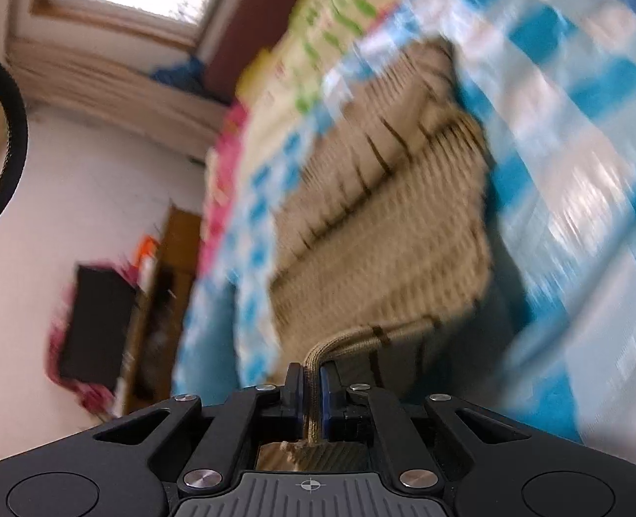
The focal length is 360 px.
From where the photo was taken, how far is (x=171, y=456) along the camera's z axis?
0.219 feet

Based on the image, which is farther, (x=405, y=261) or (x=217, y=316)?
(x=217, y=316)

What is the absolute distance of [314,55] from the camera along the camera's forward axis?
701mm

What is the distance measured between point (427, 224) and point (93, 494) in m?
0.274

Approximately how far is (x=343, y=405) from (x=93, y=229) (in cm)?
234.6

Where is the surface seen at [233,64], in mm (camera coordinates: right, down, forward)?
(-541, -1262, 2115)

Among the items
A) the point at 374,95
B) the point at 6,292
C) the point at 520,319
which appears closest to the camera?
the point at 520,319

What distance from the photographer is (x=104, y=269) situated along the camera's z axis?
1.739m

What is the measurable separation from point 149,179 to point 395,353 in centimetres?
258.9

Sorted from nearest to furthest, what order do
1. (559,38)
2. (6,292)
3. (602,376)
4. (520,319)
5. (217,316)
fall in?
(602,376) → (520,319) → (559,38) → (217,316) → (6,292)

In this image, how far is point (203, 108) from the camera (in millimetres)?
2302

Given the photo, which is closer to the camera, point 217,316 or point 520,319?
point 520,319

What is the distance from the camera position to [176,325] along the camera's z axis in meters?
1.480

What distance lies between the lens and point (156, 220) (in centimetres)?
225.2

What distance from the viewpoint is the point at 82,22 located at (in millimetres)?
1795

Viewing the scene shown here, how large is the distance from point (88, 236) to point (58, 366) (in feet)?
2.800

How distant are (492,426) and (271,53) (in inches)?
85.17

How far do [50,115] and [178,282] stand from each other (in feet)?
6.283

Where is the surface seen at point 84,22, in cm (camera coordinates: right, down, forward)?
(-161.5, -169.3, 179.9)

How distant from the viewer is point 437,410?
78mm

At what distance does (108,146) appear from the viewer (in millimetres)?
2273

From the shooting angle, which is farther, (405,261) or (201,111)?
(201,111)

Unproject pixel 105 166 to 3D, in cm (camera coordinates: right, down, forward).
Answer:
(-146.5, -66.0, 220.5)
